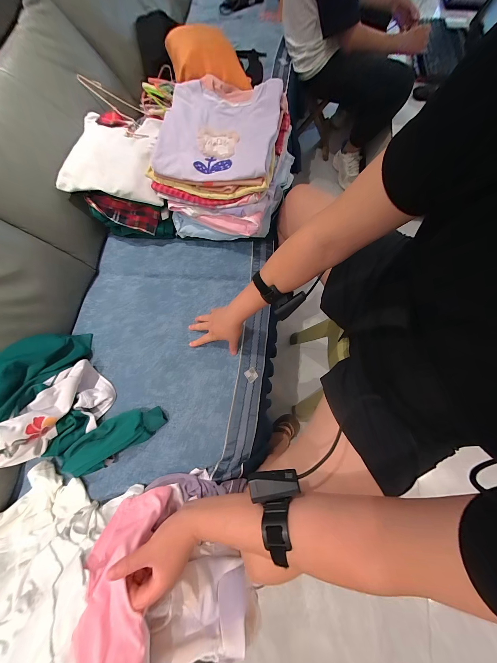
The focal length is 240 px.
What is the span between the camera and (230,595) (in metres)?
0.429

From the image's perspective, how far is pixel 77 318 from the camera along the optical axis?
26.90 inches

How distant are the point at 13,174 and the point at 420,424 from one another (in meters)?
1.018

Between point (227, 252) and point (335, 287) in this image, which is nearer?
point (335, 287)

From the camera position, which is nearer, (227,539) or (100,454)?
(227,539)

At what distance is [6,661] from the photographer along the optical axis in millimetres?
320

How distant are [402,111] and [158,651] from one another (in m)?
1.623

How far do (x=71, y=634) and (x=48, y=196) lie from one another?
86.0 cm

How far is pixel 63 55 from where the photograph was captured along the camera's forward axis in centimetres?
62.5

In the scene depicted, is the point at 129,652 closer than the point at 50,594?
Yes

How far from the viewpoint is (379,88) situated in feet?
3.370

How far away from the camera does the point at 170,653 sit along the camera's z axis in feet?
1.182

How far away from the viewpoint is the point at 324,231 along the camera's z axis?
0.339 metres

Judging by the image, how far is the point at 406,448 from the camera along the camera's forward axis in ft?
1.313

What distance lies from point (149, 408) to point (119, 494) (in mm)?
192

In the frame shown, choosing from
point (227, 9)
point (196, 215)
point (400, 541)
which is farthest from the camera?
point (227, 9)

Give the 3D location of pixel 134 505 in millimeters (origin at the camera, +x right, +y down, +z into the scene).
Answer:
(-228, 349, 472)

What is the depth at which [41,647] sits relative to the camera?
325 millimetres

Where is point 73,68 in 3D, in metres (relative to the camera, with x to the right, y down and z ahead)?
(-0.485, -0.730, 0.653)

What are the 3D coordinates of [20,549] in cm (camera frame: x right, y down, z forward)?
(-45.7, 43.6, 47.1)

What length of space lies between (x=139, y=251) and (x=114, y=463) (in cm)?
60.1

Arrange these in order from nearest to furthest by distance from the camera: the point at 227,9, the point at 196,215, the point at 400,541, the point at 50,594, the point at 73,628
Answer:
the point at 400,541
the point at 73,628
the point at 50,594
the point at 196,215
the point at 227,9

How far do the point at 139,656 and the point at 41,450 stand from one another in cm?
40.6
